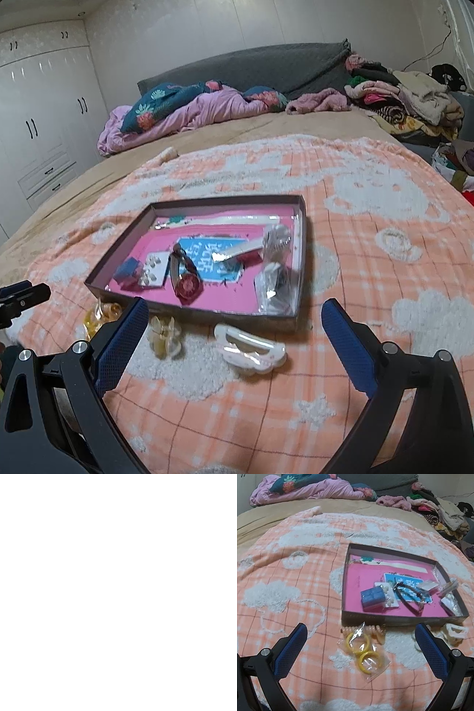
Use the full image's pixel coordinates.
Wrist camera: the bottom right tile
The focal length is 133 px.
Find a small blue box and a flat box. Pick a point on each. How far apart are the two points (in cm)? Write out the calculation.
Small blue box: pixel (373, 597), depth ≈ 23.4 cm
Flat box: pixel (403, 619), depth ≈ 21.4 cm
Difference across the image ≈ 6.3 cm
Depth difference = 23.4 − 21.4 = 2.0 cm
Total distance = √(difference across the image² + depth difference²) = √(6.3² + 2.0²) = 6.6 cm
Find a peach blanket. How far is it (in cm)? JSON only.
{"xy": [274, 585], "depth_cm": 25.4}
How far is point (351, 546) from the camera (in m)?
0.359
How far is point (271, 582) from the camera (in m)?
0.257
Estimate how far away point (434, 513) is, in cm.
130.7
